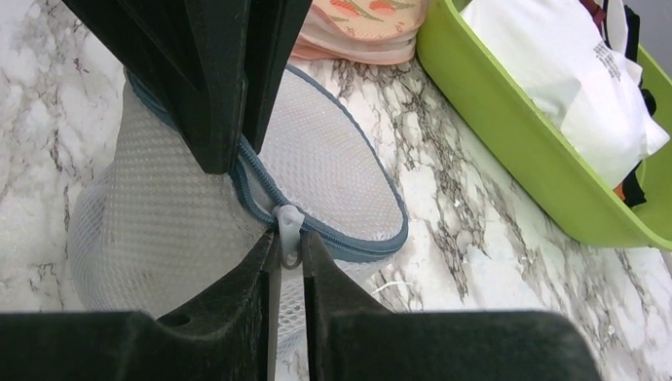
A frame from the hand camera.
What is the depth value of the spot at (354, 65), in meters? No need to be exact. 0.42m.
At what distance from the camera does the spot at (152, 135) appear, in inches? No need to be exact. 6in.
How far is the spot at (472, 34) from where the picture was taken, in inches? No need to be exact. 15in.
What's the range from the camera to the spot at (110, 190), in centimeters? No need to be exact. 17cm.
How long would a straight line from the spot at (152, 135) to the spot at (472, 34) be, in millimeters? 317mm.
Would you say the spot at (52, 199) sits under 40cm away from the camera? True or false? True.
